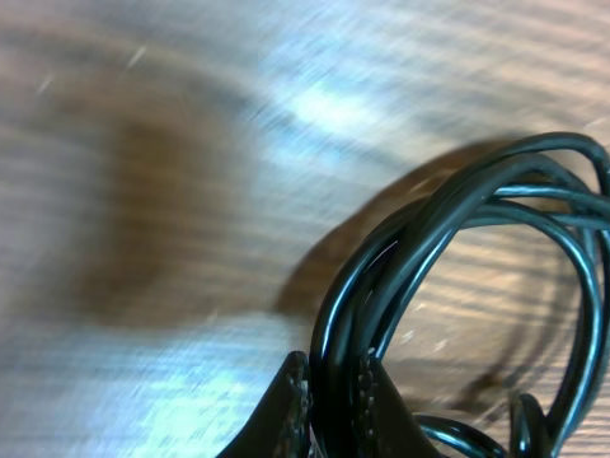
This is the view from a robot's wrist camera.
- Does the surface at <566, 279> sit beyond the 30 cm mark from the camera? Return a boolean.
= False
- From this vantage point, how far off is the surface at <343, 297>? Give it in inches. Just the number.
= 4.2
